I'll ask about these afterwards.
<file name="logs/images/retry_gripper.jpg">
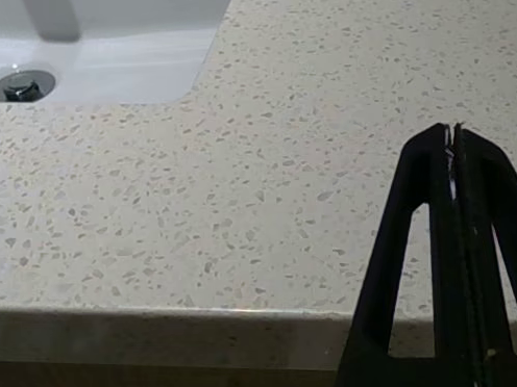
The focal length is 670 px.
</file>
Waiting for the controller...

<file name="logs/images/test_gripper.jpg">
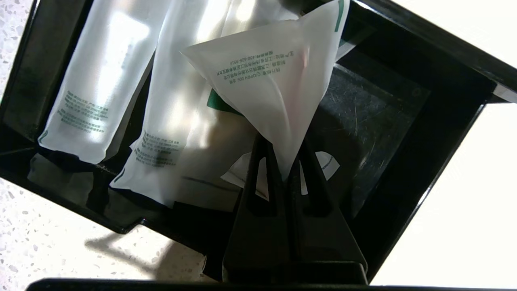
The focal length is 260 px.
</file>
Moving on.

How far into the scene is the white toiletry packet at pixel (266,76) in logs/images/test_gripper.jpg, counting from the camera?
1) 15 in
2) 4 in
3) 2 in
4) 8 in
2)
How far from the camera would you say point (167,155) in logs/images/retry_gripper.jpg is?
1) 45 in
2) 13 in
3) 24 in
2)
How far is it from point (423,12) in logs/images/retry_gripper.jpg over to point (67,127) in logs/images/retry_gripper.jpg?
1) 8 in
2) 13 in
1)
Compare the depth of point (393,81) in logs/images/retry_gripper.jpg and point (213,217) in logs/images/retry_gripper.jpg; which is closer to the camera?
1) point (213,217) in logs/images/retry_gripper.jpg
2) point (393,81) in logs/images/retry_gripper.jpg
1)
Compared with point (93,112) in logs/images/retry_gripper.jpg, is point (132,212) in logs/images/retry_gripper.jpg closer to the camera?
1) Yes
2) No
1)
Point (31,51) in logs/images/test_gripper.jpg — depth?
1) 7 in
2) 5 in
2)
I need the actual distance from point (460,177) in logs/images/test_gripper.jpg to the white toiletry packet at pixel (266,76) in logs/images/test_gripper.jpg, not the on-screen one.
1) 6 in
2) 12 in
1)
